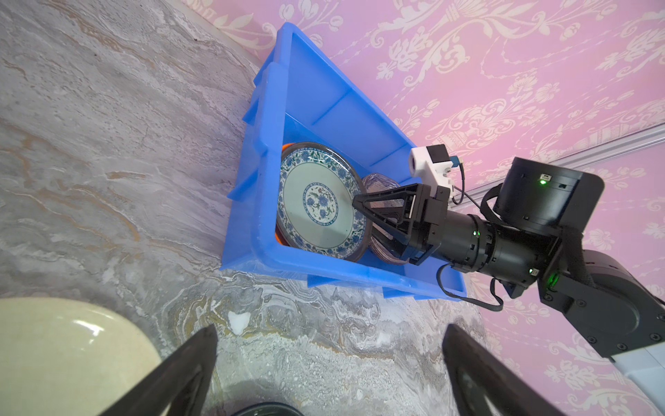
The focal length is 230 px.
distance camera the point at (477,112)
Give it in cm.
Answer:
approx. 49.6 centimetres
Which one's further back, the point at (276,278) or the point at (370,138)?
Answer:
the point at (370,138)
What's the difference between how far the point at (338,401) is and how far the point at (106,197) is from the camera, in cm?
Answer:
approx. 8.1 centimetres
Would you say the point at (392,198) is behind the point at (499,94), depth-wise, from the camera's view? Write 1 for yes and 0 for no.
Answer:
0
